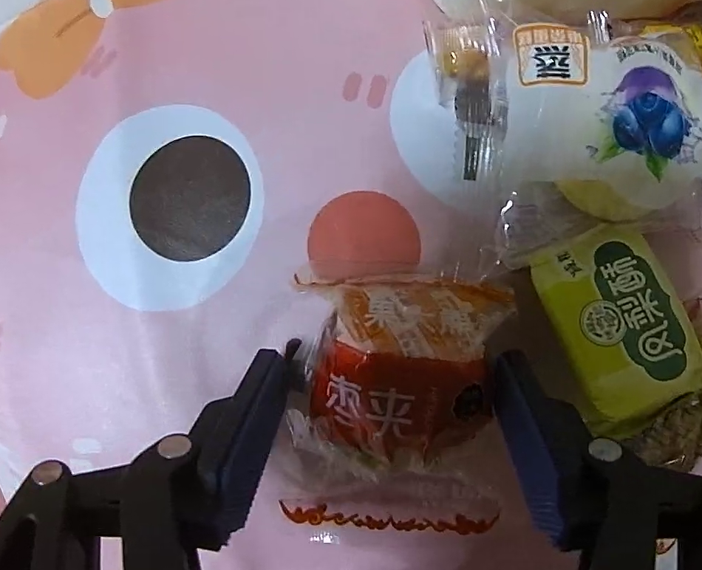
**Question:** Based on this photo, what's the distance between the spot at pixel (x=224, y=4) and the spot at pixel (x=127, y=273)?
A. 4.1 in B. 0.9 in C. 0.4 in D. 1.9 in
**Answer:** A

**Question:** Can you tell how far the spot at pixel (x=127, y=273) is from the camera?
A. 1.2 in B. 2.5 in C. 11.2 in D. 5.3 in
**Answer:** D

**Question:** What depth would a depth sensor at the camera report for the spot at pixel (x=313, y=260)?
A. 12.4 in B. 3.5 in C. 5.4 in D. 8.2 in
**Answer:** C

**Question:** What's the z-distance of the spot at pixel (x=159, y=372) from the camera?
A. 50.4 in B. 5.2 in C. 11.1 in D. 23.7 in
**Answer:** B

**Question:** Between the spot at pixel (x=266, y=287) and the spot at pixel (x=377, y=124), what's the distance?
A. 1.3 in B. 2.5 in
**Answer:** B

**Question:** What distance separates the spot at pixel (x=224, y=4) from the camera?
A. 5.6 in B. 1.3 in C. 2.7 in D. 11.5 in
**Answer:** A

**Question:** What is the distance between the camera and the spot at pixel (x=266, y=287)?
A. 5.3 in B. 3.0 in
**Answer:** A

